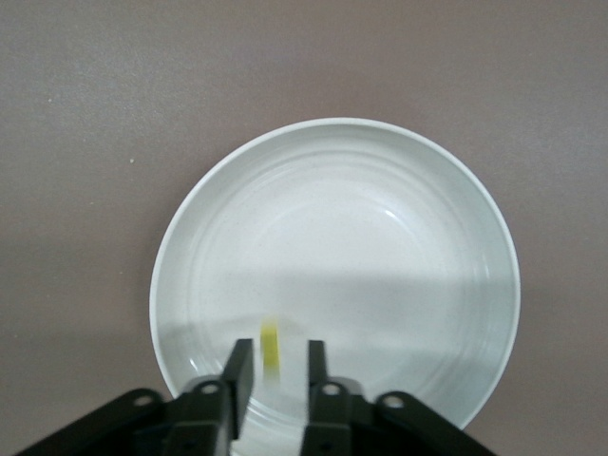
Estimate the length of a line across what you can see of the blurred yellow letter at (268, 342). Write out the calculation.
True size ≈ 3.8 cm
Edge pixels: (267, 319), (272, 380)
Size in the image = √((272 - 267)² + (380 - 319)²) = 61 px
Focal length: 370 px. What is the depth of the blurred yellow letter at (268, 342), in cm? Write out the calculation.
Depth = focal length · true size / size in the image = 370 · 3.8 / 61 = 23.0 cm
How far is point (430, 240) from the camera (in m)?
0.22
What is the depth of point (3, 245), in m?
0.20
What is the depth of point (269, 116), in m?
0.21
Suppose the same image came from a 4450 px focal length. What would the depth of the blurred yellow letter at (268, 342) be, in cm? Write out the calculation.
Depth = focal length · true size / size in the image = 4450 · 3.8 / 61 = 277.2 cm
